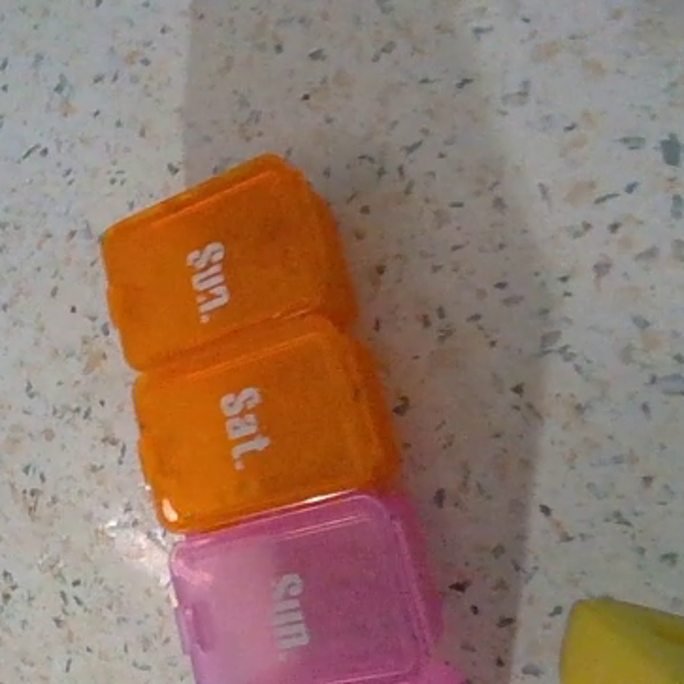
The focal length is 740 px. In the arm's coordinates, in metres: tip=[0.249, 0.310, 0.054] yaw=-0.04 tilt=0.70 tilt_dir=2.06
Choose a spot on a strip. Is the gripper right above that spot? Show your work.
Strip: at (277, 490)
Going straight down, the gripper lands at: (331, 607)
Error right in the picture ≈ -0.008 m
Error up in the picture ≈ 0.018 m
Picture right, in the arm's axes = (cos(yaw), sin(yaw)) = (cos(-0.04), sin(-0.04)) = (0.999, -0.040)
Picture up, in the arm's axes = (-sin(yaw), cos(yaw)) = (0.040, 0.999)
Move = error right * picture right + error up * picture up = -0.008 * (0.999, -0.040) + 0.018 * (0.040, 0.999) = (-0.007, 0.018) m
Target = tip + move = (0.249, 0.310) + (-0.007, 0.018) = (0.242, 0.328) m
Distance to move = sqrt((-0.007)^2 + 0.018^2) = 0.019 m
Lined up (within 0.02 m)? 0.019 < 0.02, so yes
